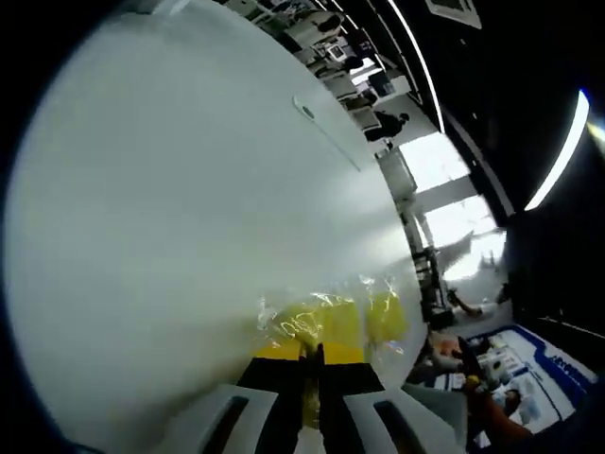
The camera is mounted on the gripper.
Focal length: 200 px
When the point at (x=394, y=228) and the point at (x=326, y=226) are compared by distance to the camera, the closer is the point at (x=326, y=226).
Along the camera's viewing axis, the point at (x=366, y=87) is 240 centimetres out.
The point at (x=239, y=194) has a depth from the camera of 16 centimetres.
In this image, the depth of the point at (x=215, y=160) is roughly 15 centimetres.
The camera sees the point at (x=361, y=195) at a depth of 47 centimetres.
